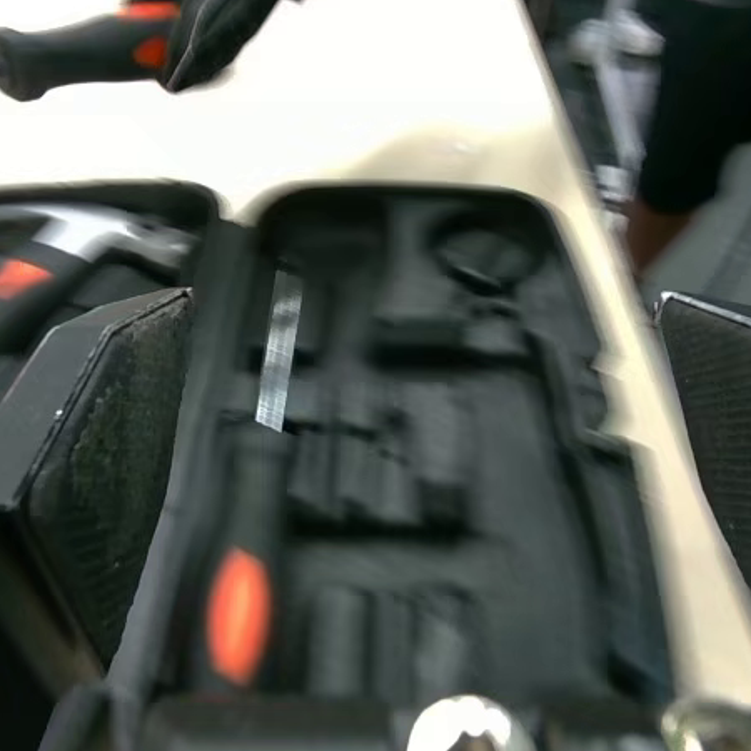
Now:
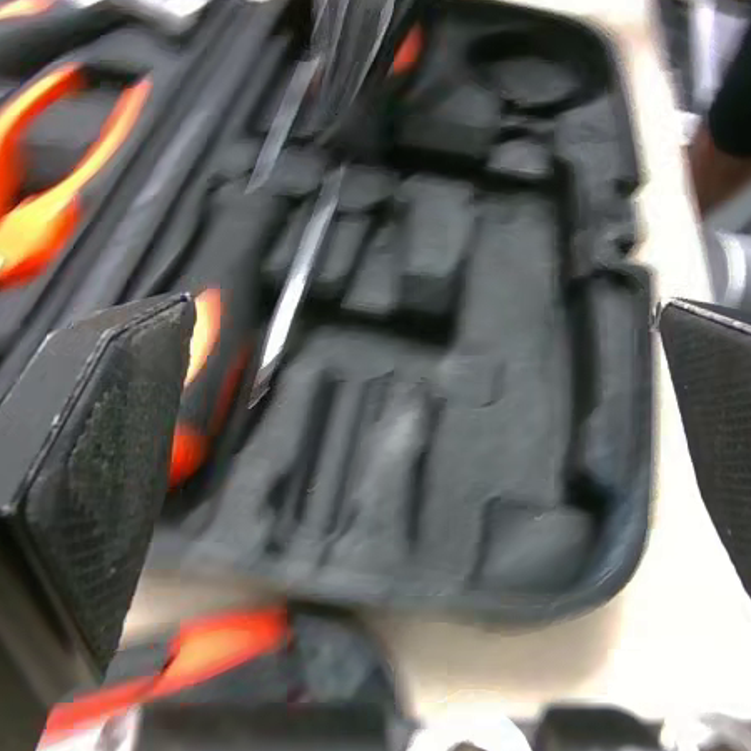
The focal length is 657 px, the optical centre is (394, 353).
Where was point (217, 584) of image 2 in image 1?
out of view
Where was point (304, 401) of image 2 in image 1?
[348, 631]
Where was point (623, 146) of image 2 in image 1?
[581, 316]
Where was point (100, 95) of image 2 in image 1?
hidden
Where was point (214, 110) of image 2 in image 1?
[211, 351]
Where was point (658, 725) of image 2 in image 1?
on the gripper
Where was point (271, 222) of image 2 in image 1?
[284, 456]
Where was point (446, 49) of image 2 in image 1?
[405, 237]
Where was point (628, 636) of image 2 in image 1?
out of view
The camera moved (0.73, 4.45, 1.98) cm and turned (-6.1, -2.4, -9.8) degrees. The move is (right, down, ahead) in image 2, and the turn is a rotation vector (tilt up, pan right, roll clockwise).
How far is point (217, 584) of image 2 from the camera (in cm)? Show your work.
Same point in image 1: out of view, so can't triangulate
Estimated depth ≈ 16.0 cm
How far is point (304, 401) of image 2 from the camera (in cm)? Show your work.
Same point in image 1: (348, 631)
Lens distortion: small
With the camera's turn undone = (348, 631) rotated by (6.1, 2.4, 9.8) degrees = (338, 542)
Parallax in y = 542 − 401 = 141 px
Pixels from centre = 542 − 353 = 189 px
Depth = (focal length × move down − pixels from centre × move ahead) ÷ parallax = (657 × 4.45 − 189 × 1.98) ÷ 141 = (2923.65 − 374.22) ÷ 141 = 2549.43 ÷ 141 = 18.1 cm
